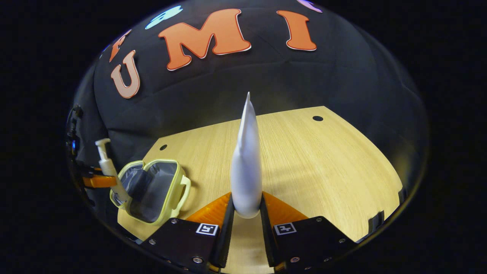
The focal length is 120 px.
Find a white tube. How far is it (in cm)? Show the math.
Position in the image: (245, 173)
Endpoints: (233, 156), (259, 154)
Apparent span = √((259 − 233)² + (156 − 154)²) = 26 px
Physical span ≈ 2.2 cm
Distance from the camera = focal length × physical span ÷ apparent span = 120 × 2.2 ÷ 26 = 10.2 cm
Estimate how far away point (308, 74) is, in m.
0.449
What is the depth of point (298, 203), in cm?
23.8
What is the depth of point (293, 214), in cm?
8.1
